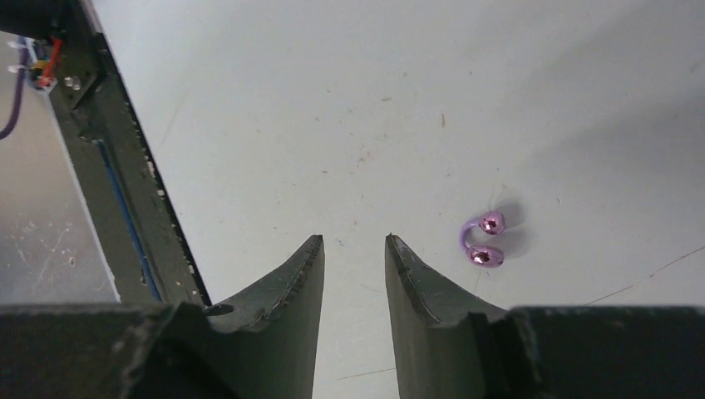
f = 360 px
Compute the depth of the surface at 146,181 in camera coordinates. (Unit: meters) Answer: 0.332 m
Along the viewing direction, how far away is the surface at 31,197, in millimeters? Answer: 445 mm
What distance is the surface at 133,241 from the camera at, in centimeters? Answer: 34.5 cm
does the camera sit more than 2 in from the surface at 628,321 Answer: nope
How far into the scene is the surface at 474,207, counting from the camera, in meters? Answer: 0.198 m
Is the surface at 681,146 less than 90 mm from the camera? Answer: nope
